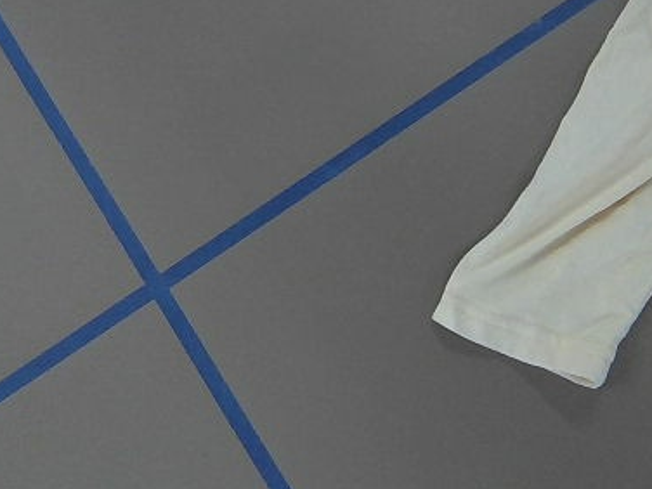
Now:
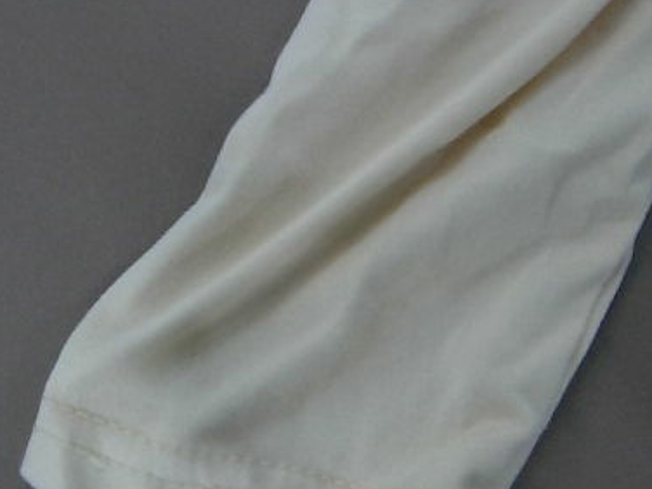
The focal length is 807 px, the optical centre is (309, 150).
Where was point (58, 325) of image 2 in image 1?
[443, 266]
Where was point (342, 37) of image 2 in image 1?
[564, 163]
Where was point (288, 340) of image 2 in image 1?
[537, 279]
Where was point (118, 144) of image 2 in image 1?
[468, 197]
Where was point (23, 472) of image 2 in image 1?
[433, 317]
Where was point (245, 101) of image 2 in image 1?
[520, 184]
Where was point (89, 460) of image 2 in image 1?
[461, 316]
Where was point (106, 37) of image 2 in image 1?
[464, 153]
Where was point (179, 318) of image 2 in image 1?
[496, 267]
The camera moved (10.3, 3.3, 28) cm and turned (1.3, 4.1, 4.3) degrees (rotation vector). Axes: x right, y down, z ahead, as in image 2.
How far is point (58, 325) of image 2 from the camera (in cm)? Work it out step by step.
In image 1: (443, 266)
Lens distortion: small
With the camera's turn undone = (443, 266) rotated by (-1.3, -4.1, -4.3) degrees = (394, 275)
Shift in x = 394 − 58 = 336 px
Pixels from centre = 394 − 309 = 85 px
Depth = (focal length × move right − pixels from centre × move ahead) / shift = (807 × 10.3 − 85 × 28) / 336 = (8312.1 − 2380) / 336 = 5932.1 / 336 = 17.7 cm
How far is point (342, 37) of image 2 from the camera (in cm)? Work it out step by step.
In image 1: (564, 163)
Lens distortion: small
With the camera's turn undone = (564, 163) rotated by (-1.3, -4.1, -4.3) degrees = (503, 164)
Shift in x = 503 − 342 = 161 px
Pixels from centre = 503 − 309 = 194 px
Depth = (focal length × move right − pixels from centre × move ahead) / shift = (807 × 10.3 − 194 × 28) / 161 = (8312.1 − 5432) / 161 = 2880.1 / 161 = 17.9 cm
